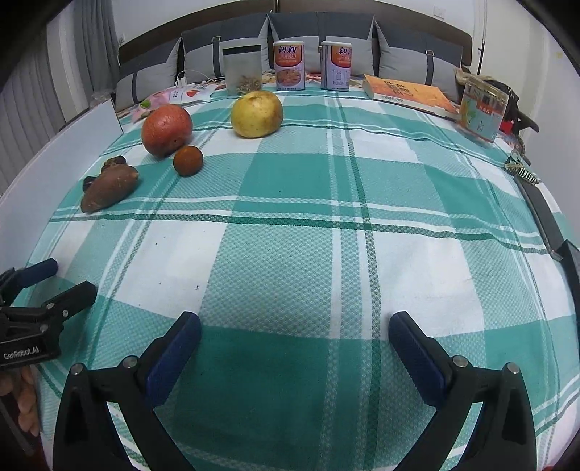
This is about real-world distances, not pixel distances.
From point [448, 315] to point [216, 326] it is 5 inches.
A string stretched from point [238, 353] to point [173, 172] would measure 8 inches.
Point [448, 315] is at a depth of 4 inches.
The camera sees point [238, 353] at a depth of 4 inches.
